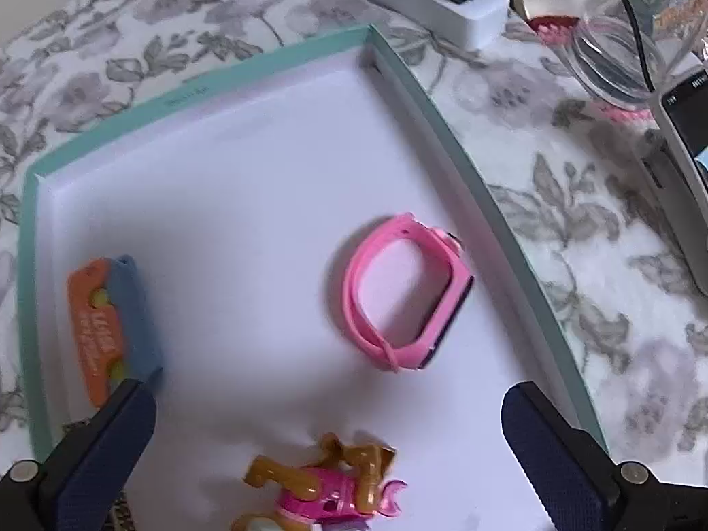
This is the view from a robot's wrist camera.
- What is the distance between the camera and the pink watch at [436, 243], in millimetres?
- About 173 mm.
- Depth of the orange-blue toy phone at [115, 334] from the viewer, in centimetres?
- Around 16.7 cm.
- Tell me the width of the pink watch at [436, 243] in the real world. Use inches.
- About 1.9 in, judging by the image.
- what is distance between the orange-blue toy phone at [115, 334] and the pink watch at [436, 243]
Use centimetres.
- About 14.6 cm, straight-line.
